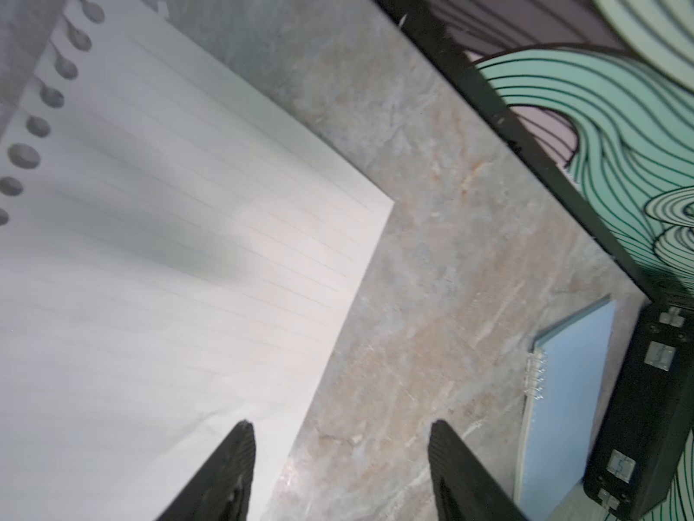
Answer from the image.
Let me know the depth of the spot at pixel <355, 159>. (in centimeters) roughly 15.8 centimetres
How far is the spot at pixel <3, 61> away from the spot at pixel <351, 255> in centimeters? roughly 14.5 centimetres
Could you estimate how far the spot at pixel <47, 78> is from the camera in centimeters? roughly 9.5 centimetres
